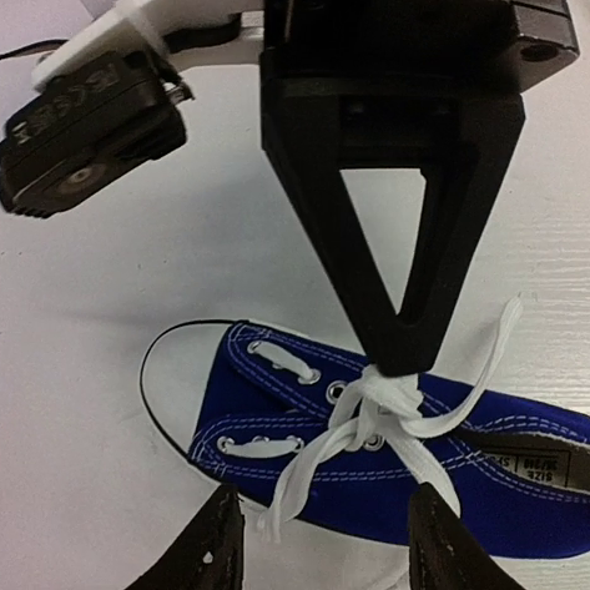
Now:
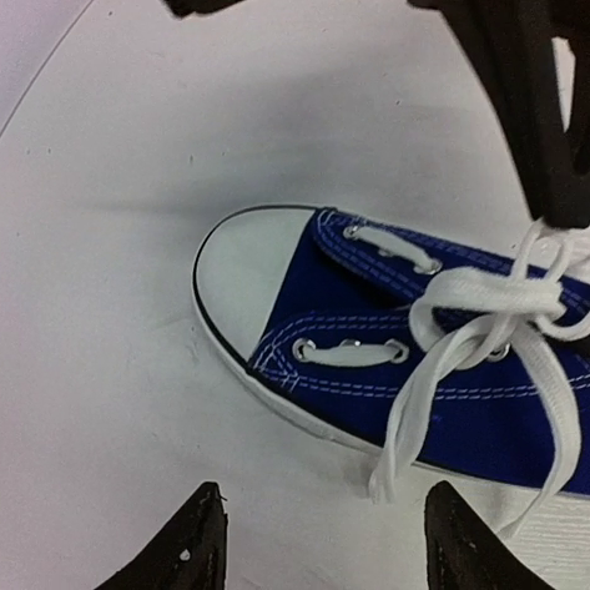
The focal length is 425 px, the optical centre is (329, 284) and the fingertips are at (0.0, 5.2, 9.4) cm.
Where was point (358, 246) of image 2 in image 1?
[257, 361]
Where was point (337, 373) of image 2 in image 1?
[253, 462]
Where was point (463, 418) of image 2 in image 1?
[361, 495]
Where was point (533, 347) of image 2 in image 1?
[402, 440]
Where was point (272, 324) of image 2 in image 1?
[200, 425]
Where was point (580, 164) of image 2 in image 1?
[413, 311]
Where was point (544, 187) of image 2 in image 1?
[370, 341]
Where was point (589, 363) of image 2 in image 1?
[461, 445]
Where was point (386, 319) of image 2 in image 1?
[283, 420]
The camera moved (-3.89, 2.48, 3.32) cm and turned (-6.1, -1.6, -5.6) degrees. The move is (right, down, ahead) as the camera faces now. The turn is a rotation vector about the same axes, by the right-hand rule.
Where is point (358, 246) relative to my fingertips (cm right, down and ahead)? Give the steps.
Same point in image 1: (257, 361)
Lens distortion: small
Without the rotation = (257, 361) rotated by (6.1, 1.6, 5.6) degrees = (265, 308)
Shift in x = 265 - 358 = -93 px
Pixels from centre = 265 - 329 = -64 px
Depth = (focal length * move right - pixels from centre * move ahead) / shift = (425 * (-3.89) - (-64) * 3.32) / (-93) = (-1653.25 - (-212.48)) / (-93) = -1440.77 / (-93) = 15.5 cm
Right of the camera = (x - centre x) * depth / focal length = (358 - 329) * 15.5 / 425 = 1.1 cm
Down from the camera = (y - centre y) * depth / focal length = (246 - 284) * 15.5 / 425 = -1.4 cm
From the fingertips = (right, down, depth) - fingertips = (1.1, -1.4, 15.5) - (0.0, 5.2, 9.4) = (1.1, -6.6, 6.1) cm
Would closing now pinch that exact spot? no
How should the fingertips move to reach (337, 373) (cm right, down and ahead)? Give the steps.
Same point in image 1: (253, 462)
Lens distortion: too large to triangulate
Depth by eye ~ 15.5 cm
Right of the camera = (x - centre x) * depth / focal length = (337 - 329) * 15.5 / 425 = 0.3 cm
Down from the camera = (y - centre y) * depth / focal length = (373 - 284) * 15.5 / 425 = 3.2 cm
From the fingertips = (right, down, depth) - fingertips = (0.3, 3.2, 15.5) - (0.0, 5.2, 9.4) = (0.3, -2.0, 6.1) cm
Would closing now pinch that exact spot? no
